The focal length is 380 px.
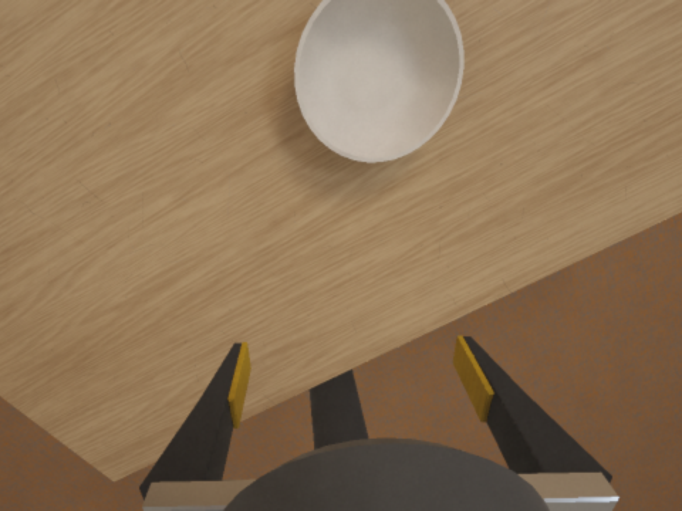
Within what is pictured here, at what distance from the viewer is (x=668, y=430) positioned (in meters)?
1.993

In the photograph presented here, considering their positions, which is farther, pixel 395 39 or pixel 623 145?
pixel 623 145

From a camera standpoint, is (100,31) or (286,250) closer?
(100,31)

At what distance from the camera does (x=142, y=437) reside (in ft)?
1.303

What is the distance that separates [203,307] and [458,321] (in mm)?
1331

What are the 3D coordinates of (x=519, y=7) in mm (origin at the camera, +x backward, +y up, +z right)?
(-273, 173, 123)

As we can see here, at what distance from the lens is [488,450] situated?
188.8 centimetres

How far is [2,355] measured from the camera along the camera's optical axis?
0.330 m

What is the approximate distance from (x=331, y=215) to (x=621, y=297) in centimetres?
168.5

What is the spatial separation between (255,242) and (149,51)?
0.157 m

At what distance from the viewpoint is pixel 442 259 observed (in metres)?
0.352

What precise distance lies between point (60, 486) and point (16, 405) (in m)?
1.826

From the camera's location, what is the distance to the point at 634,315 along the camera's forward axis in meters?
1.628

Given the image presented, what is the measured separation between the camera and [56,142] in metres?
0.262

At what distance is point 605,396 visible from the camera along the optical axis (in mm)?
1823

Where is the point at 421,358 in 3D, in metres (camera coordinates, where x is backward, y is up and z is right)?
(-1.575, -0.422, 0.321)
